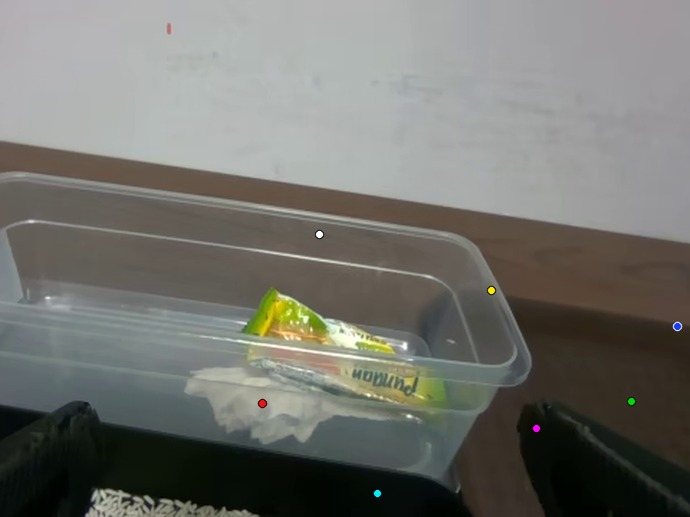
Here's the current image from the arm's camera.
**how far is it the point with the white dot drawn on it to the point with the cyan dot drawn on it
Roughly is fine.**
Approx. 6 inches.

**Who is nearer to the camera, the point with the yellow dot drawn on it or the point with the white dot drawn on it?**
The point with the yellow dot drawn on it.

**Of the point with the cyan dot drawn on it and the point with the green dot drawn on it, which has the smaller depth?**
The point with the cyan dot drawn on it.

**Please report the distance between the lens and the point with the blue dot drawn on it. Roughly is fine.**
Approx. 19 inches.

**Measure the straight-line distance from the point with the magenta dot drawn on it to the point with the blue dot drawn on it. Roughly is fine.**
Approx. 19 inches.

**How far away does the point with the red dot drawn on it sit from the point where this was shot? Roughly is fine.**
Approx. 10 inches.

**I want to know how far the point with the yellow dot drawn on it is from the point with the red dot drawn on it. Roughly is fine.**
Approx. 6 inches.

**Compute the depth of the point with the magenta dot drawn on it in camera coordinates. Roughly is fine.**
Approx. 4 inches.

